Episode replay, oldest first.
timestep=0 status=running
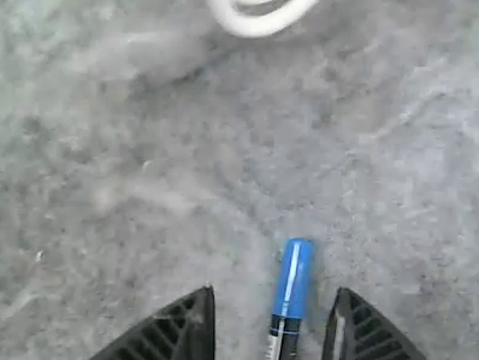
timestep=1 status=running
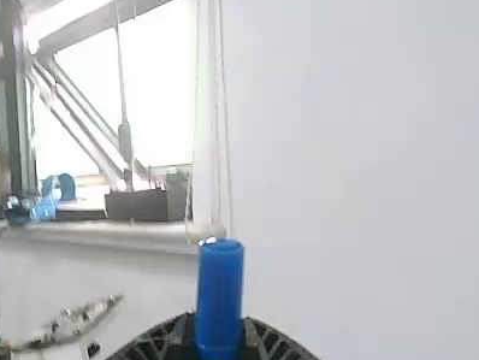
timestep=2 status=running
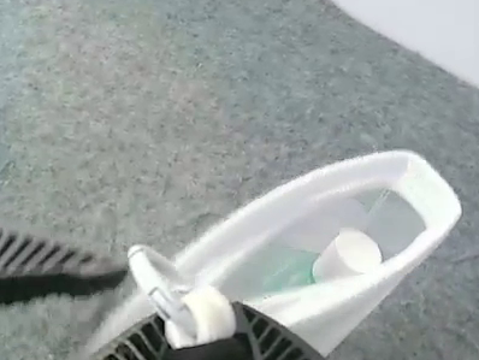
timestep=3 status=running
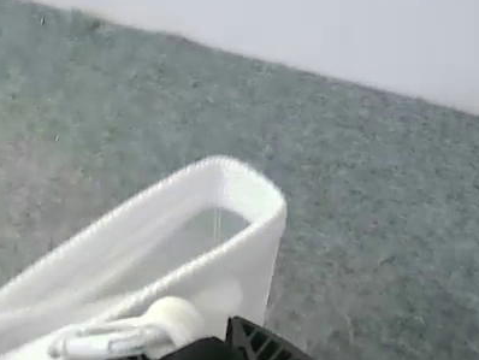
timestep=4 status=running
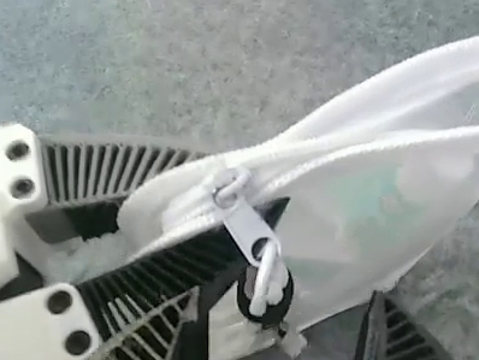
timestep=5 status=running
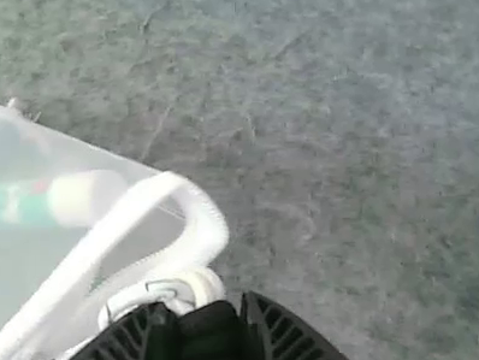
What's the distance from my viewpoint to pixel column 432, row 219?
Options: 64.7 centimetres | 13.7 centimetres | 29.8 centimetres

29.8 centimetres

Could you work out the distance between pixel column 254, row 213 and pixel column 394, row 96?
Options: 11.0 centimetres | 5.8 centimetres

11.0 centimetres

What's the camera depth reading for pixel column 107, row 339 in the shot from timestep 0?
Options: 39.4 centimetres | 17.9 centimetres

17.9 centimetres

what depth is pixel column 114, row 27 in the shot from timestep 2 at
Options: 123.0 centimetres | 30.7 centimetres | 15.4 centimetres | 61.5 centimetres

61.5 centimetres

